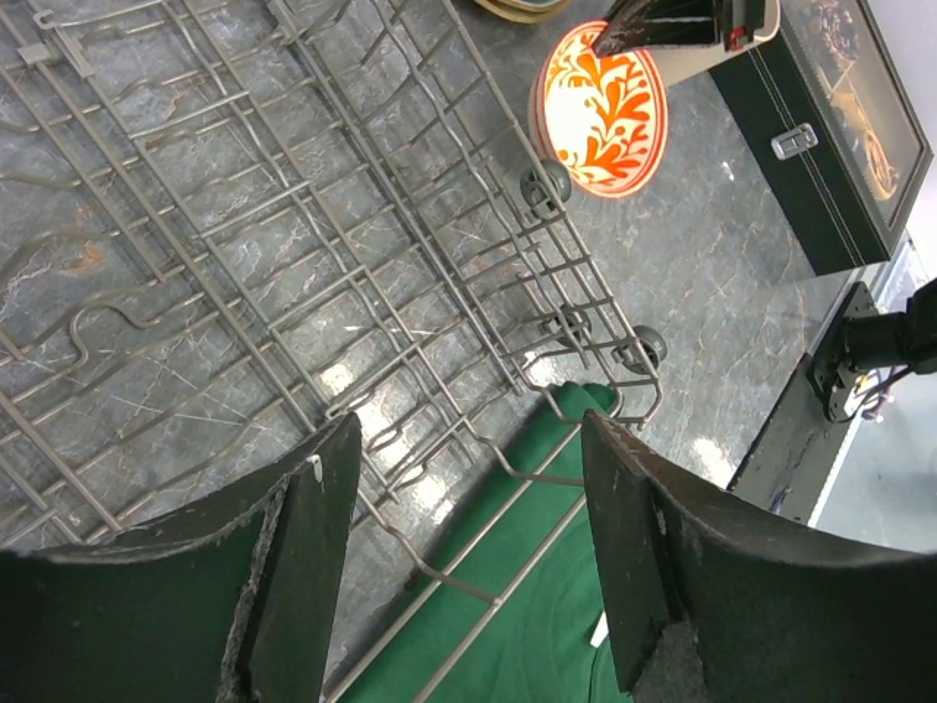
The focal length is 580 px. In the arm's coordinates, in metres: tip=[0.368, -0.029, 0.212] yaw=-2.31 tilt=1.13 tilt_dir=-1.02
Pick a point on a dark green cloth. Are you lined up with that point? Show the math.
Dark green cloth: at (532, 655)
Spot straight below the gripper: (289, 441)
Gap right in the image ≈ 0.152 m
Gap up in the image ≈ -0.132 m
Image right, in the arm's axes = (cos(yaw), sin(yaw)) = (cos(-2.31), sin(-2.31)) = (-0.674, -0.739)
Image up, in the arm's axes = (-sin(yaw), cos(yaw)) = (0.739, -0.674)
Move = gap right · image right + gap up · image up = 0.152 · (-0.674, -0.739) + (-0.132) · (0.739, -0.674) = (-0.200, -0.023) m
New position = tip + move = (0.368, -0.029) + (-0.200, -0.023) = (0.168, -0.052) m
Distance to move = √((-0.200)² + (-0.023)²) = 0.201 m
Lined up (within 0.02 m)? 0.201 ≥ 0.02, so no
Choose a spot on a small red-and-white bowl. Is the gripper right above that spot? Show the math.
Small red-and-white bowl: at (596, 110)
Spot straight below the gripper: (289, 441)
Gap right in the image ≈ 0.197 m
Gap up in the image ≈ 0.244 m
Image right, in the arm's axes = (cos(yaw), sin(yaw)) = (cos(-2.31), sin(-2.31)) = (-0.674, -0.739)
Image up, in the arm's axes = (-sin(yaw), cos(yaw)) = (0.739, -0.674)
Move = gap right · image right + gap up · image up = 0.197 · (-0.674, -0.739) + 0.244 · (0.739, -0.674) = (0.048, -0.310) m
New position = tip + move = (0.368, -0.029) + (0.048, -0.310) = (0.416, -0.339) m
Distance to move = √(0.048² + (-0.310)²) = 0.314 m
Lined up (within 0.02 m)? 0.314 ≥ 0.02, so no
